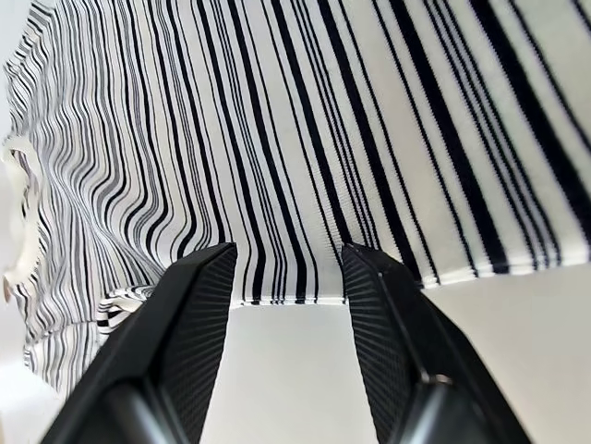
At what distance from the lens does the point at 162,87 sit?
0.496 ft

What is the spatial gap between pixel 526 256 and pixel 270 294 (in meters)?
0.083

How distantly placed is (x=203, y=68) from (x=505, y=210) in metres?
0.138

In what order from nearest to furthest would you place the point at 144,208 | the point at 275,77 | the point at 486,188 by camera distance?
the point at 486,188, the point at 275,77, the point at 144,208

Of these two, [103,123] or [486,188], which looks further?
[103,123]

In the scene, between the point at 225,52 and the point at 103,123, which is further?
the point at 103,123

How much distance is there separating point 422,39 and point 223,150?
0.087 metres

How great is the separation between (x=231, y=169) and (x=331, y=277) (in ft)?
0.221

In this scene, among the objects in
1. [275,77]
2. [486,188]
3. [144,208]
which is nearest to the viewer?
[486,188]

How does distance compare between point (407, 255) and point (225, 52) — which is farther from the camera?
point (225, 52)

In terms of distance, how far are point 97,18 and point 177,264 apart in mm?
216

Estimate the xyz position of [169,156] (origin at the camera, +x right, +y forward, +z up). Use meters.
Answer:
(-0.068, 0.149, 0.042)

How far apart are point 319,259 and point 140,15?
0.175 metres

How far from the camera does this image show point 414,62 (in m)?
0.085

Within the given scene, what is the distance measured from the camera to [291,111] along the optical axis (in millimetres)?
109

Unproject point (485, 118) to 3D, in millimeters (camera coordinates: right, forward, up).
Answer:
(51, 76, 32)

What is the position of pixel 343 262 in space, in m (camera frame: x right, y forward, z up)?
(0.014, 0.086, -0.008)

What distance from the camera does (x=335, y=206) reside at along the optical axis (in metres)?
0.101

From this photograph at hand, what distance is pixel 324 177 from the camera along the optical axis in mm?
102

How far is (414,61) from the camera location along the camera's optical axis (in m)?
0.085

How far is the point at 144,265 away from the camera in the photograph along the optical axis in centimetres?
15.2

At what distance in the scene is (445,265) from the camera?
0.269 feet

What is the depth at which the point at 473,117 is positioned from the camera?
0.078m
